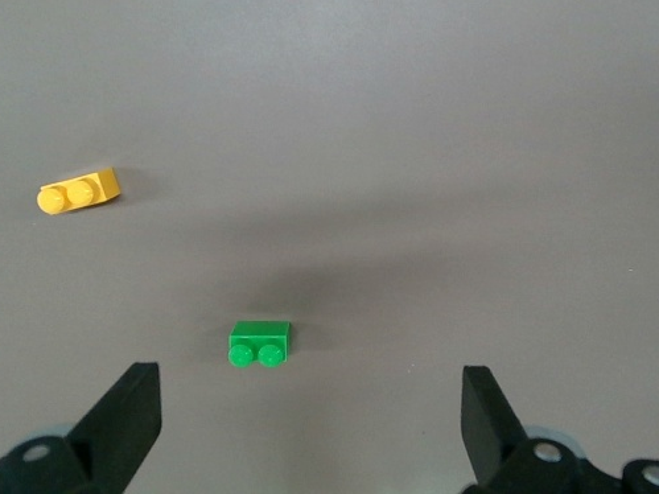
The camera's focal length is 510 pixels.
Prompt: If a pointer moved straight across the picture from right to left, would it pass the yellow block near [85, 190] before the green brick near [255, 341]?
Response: No.

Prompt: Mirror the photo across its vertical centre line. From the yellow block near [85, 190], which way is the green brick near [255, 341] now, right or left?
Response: Left.

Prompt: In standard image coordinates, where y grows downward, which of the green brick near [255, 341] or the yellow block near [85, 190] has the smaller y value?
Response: The yellow block.

